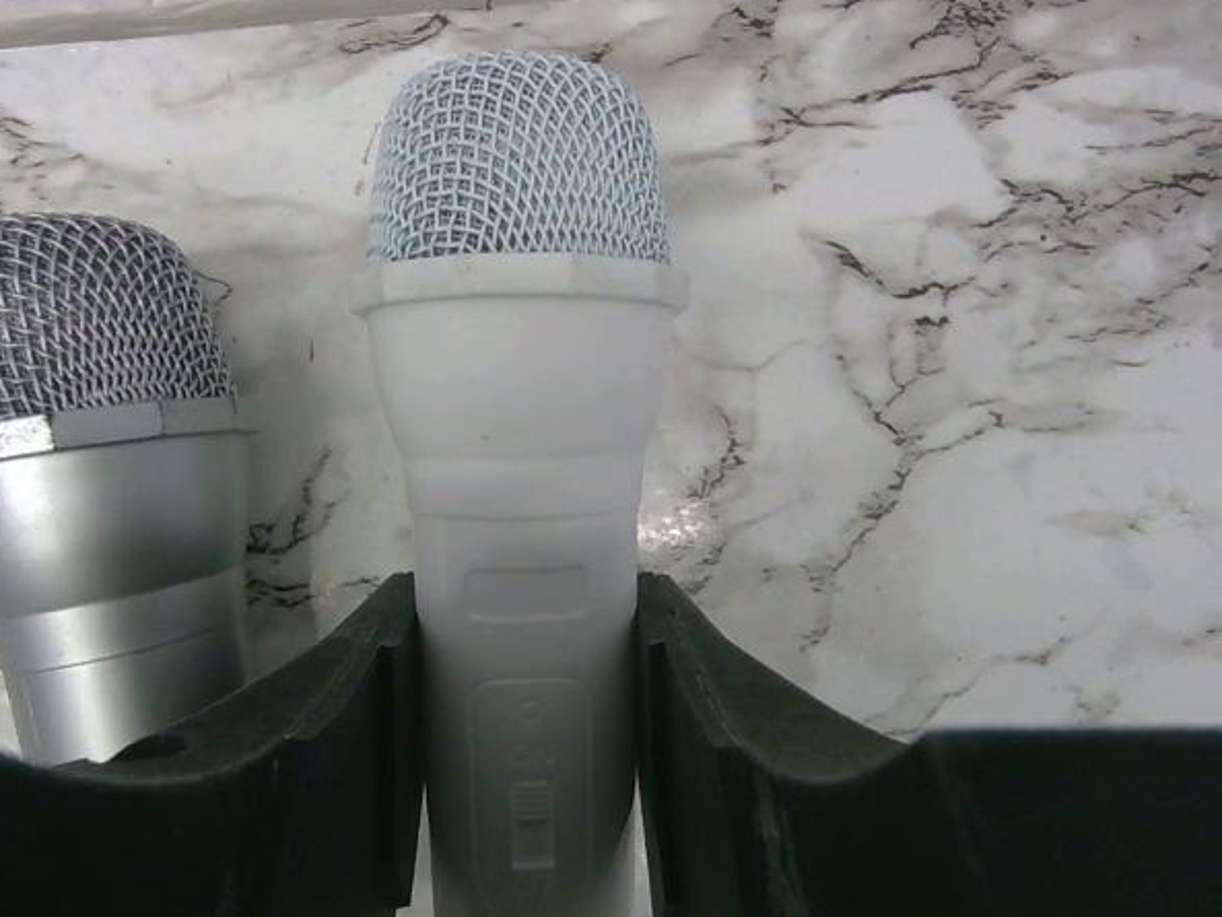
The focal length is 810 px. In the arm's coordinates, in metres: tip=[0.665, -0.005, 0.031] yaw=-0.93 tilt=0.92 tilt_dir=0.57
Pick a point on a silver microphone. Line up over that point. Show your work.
Silver microphone: pixel (75, 444)
Where the gripper would land: (534, 591)
Gap right in the picture ≈ -0.062 m
Gap up in the picture ≈ 0.024 m
Picture right, in the arm's axes = (cos(yaw), sin(yaw)) = (cos(-0.93), sin(-0.93)) = (0.598, -0.802)
Picture up, in the arm's axes = (-sin(yaw), cos(yaw)) = (0.802, 0.598)
Move = gap right × picture right + gap up × picture up = -0.062 × (0.598, -0.802) + 0.024 × (0.802, 0.598) = (-0.018, 0.064) m
New position = tip + move = (0.665, -0.005) + (-0.018, 0.064) = (0.647, 0.059) m
Distance to move = √((-0.018)² + 0.064²) = 0.066 m
Lined up before the move (within 0.02 m)? 0.066 ≥ 0.02, so no
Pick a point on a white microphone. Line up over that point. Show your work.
White microphone: pixel (518, 295)
Where the gripper would land: (534, 591)
Gap right in the picture ≈ -0.004 m
Gap up in the picture ≈ 0.040 m
Picture right, in the arm's axes = (cos(yaw), sin(yaw)) = (cos(-0.93), sin(-0.93)) = (0.598, -0.802)
Picture up, in the arm's axes = (-sin(yaw), cos(yaw)) = (0.802, 0.598)
Move = gap right × picture right + gap up × picture up = -0.004 × (0.598, -0.802) + 0.040 × (0.802, 0.598) = (0.030, 0.027) m
New position = tip + move = (0.665, -0.005) + (0.030, 0.027) = (0.695, 0.022) m
Distance to move = √(0.030² + 0.027²) = 0.040 m
Lined up before the move (within 0.02 m)? 0.040 ≥ 0.02, so no
